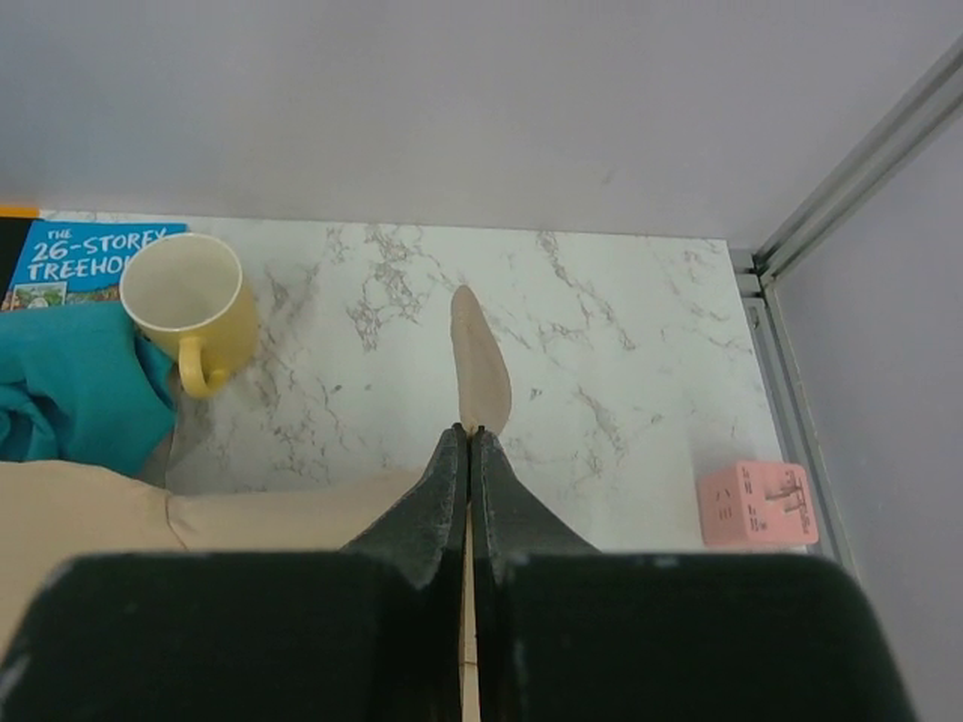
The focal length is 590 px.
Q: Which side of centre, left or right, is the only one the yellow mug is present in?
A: left
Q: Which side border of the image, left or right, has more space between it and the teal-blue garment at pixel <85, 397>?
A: right
